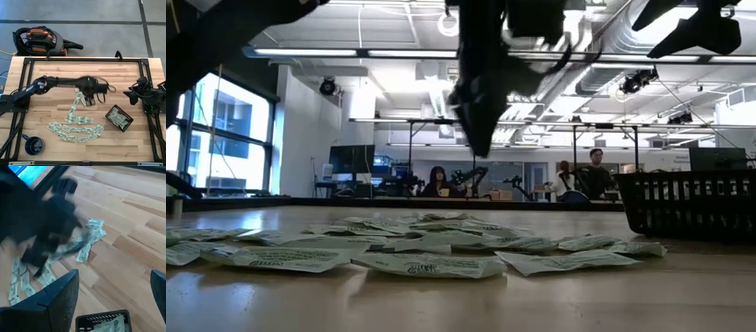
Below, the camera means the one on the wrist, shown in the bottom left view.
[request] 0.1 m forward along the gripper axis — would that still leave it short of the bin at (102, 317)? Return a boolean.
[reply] True
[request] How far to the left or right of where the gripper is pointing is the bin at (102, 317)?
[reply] Left by 0.5 in
